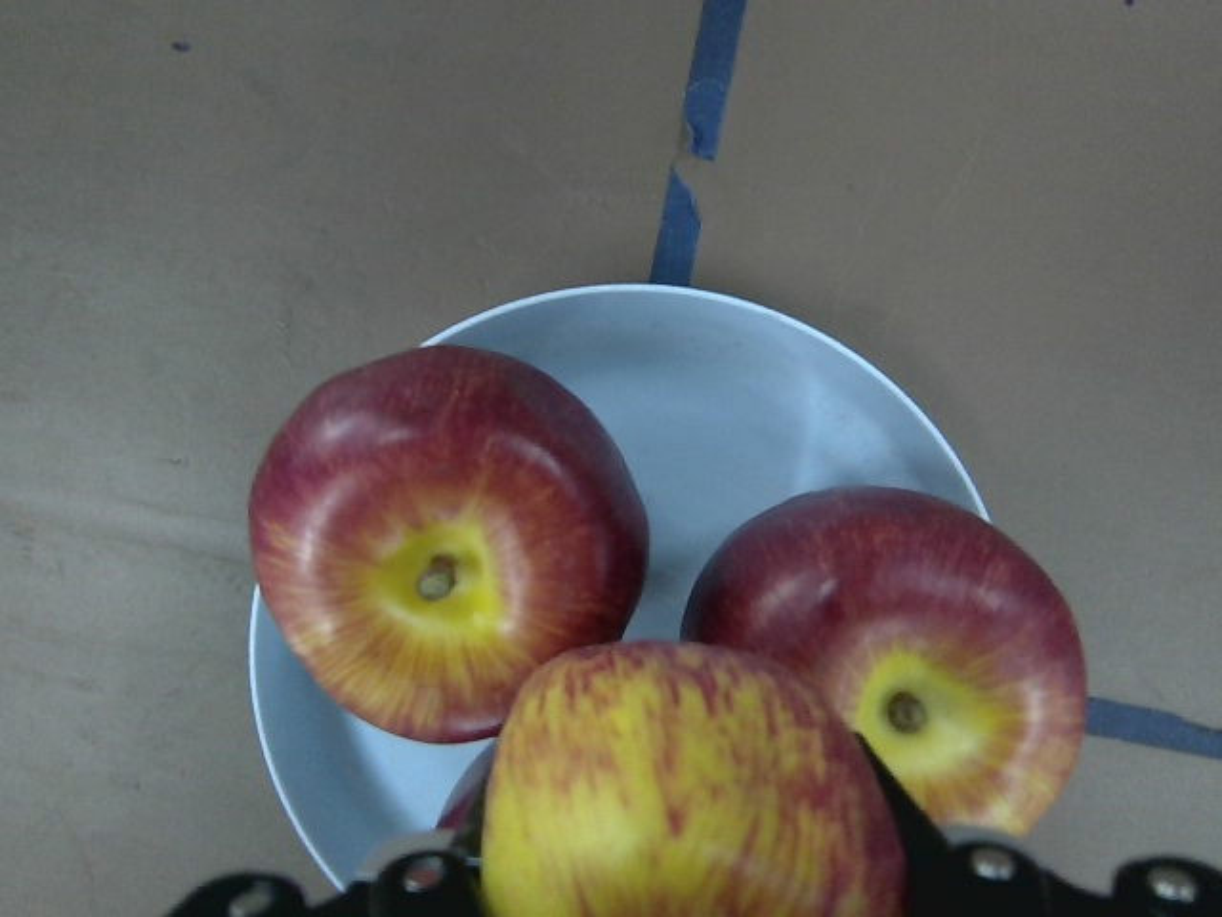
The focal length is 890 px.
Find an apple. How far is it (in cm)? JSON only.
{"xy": [451, 530], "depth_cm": 15.8}
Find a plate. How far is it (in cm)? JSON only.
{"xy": [736, 409], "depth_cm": 21.7}
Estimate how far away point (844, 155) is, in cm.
21.5
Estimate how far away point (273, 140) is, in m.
0.218
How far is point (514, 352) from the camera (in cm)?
20.7
